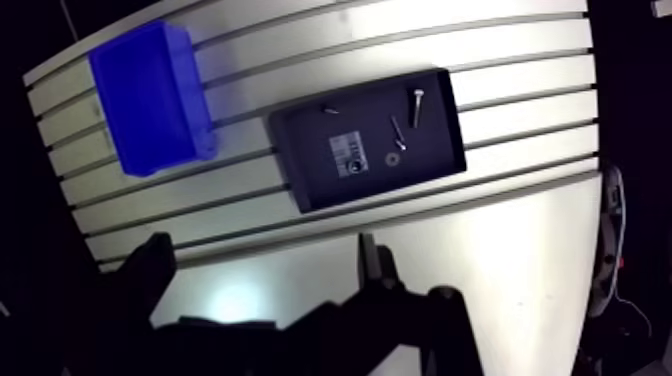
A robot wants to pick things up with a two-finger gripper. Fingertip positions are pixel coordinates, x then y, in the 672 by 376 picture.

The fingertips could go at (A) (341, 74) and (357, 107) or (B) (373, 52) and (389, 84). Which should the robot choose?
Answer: A

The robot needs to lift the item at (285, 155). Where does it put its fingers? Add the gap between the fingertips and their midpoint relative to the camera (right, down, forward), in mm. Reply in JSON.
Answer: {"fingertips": [[353, 75], [361, 101]], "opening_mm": 32, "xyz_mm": [29, -127, 430]}

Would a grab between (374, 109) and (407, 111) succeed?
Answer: No

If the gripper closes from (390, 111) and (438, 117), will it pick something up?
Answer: Yes

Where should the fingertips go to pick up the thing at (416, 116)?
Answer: [[401, 107], [429, 110]]

